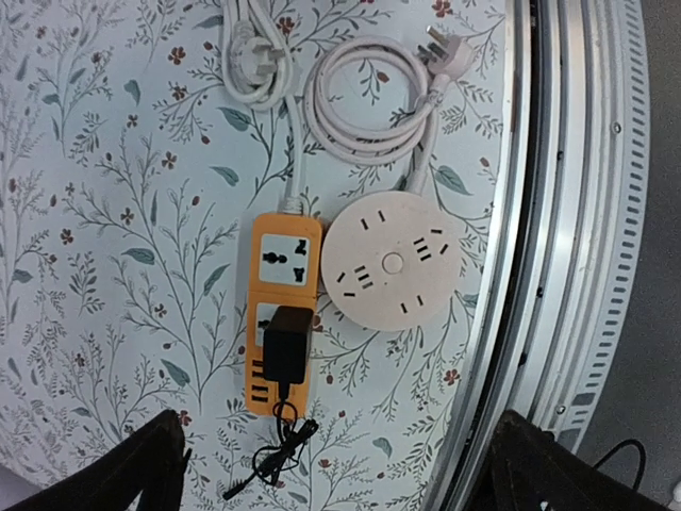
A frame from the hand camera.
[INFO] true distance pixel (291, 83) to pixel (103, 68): 18.6 centimetres.
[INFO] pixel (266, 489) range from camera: 31.2 centimetres.
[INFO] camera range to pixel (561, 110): 26.1 centimetres.
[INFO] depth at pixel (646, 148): 25.8 centimetres.
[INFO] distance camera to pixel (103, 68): 26.1 centimetres.
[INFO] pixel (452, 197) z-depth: 27.1 centimetres.
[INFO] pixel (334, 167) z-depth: 27.0 centimetres.
